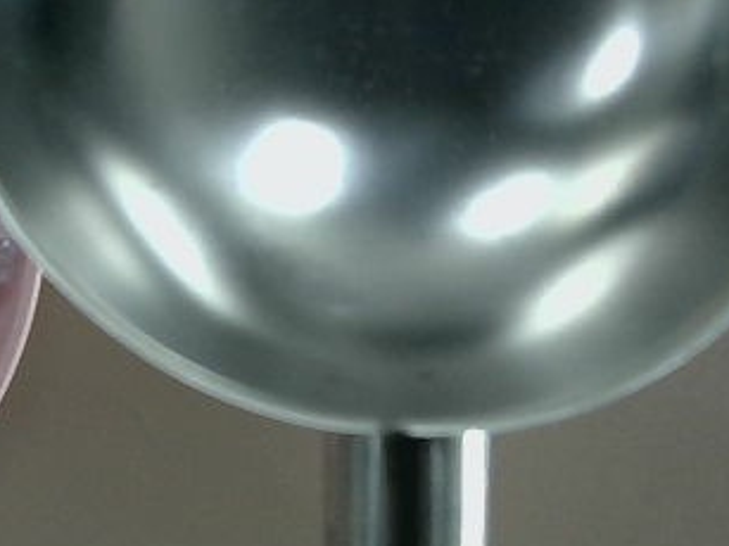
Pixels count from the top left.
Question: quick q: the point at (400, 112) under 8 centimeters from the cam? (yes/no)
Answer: no

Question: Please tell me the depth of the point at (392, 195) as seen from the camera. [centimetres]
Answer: about 12.4 centimeters

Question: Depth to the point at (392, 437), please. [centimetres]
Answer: about 11.0 centimeters

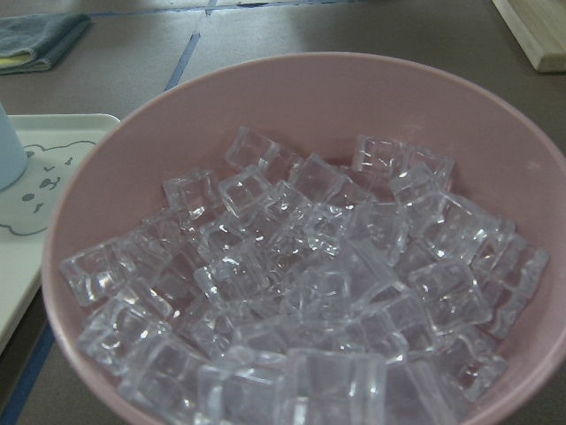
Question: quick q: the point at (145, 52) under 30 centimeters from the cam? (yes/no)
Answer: no

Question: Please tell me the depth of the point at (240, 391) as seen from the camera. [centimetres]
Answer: about 12.0 centimeters

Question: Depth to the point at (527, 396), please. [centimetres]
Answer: about 10.7 centimeters

